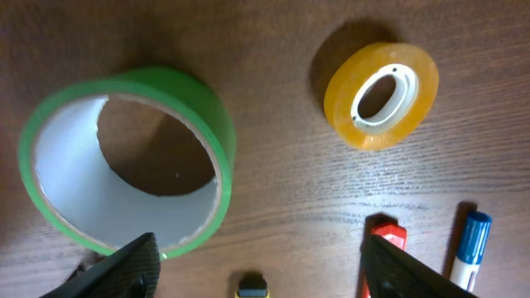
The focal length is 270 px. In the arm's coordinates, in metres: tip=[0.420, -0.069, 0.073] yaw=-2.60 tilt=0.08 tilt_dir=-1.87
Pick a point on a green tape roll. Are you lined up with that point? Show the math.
Green tape roll: at (94, 207)
Going straight down, the gripper lands at: (255, 157)
Offset right in the image ~ -0.085 m
Offset up in the image ~ -0.014 m
Image right, in the arm's axes = (cos(yaw), sin(yaw)) = (cos(-2.60), sin(-2.60)) = (-0.857, -0.516)
Image up, in the arm's axes = (-sin(yaw), cos(yaw)) = (0.516, -0.857)
Move = offset right * image right + offset up * image up = -0.085 * (-0.857, -0.516) + (-0.014) * (0.516, -0.857) = (0.066, 0.056) m
Goal = tip + move = (0.420, -0.069) + (0.066, 0.056) = (0.486, -0.013) m
Distance to move = sqrt(0.066**2 + 0.056**2) = 0.087 m
Lined up (within 0.02 m)? 0.087 >= 0.02, so no
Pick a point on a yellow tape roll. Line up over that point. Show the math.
Yellow tape roll: at (400, 61)
Going straight down, the gripper lands at: (255, 157)
Offset right in the image ~ 0.072 m
Offset up in the image ~ 0.059 m
Image right, in the arm's axes = (cos(yaw), sin(yaw)) = (cos(-2.60), sin(-2.60)) = (-0.857, -0.516)
Image up, in the arm's axes = (-sin(yaw), cos(yaw)) = (0.516, -0.857)
Move = offset right * image right + offset up * image up = 0.072 * (-0.857, -0.516) + 0.059 * (0.516, -0.857) = (-0.031, -0.088) m
Goal = tip + move = (0.420, -0.069) + (-0.031, -0.088) = (0.389, -0.157) m
Distance to move = sqrt((-0.031)**2 + (-0.088)**2) = 0.093 m
Lined up before the move (within 0.02 m)? 0.093 >= 0.02, so no
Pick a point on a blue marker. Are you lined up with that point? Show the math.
Blue marker: at (472, 245)
Going straight down, the gripper lands at: (255, 157)
Offset right in the image ~ 0.156 m
Offset up in the image ~ -0.067 m
Image right, in the arm's axes = (cos(yaw), sin(yaw)) = (cos(-2.60), sin(-2.60)) = (-0.857, -0.516)
Image up, in the arm's axes = (-sin(yaw), cos(yaw)) = (0.516, -0.857)
Move = offset right * image right + offset up * image up = 0.156 * (-0.857, -0.516) + (-0.067) * (0.516, -0.857) = (-0.168, -0.023) m
Goal = tip + move = (0.420, -0.069) + (-0.168, -0.023) = (0.252, -0.092) m
Distance to move = sqrt((-0.168)**2 + (-0.023)**2) = 0.170 m
Lined up (within 0.02 m)? 0.170 >= 0.02, so no
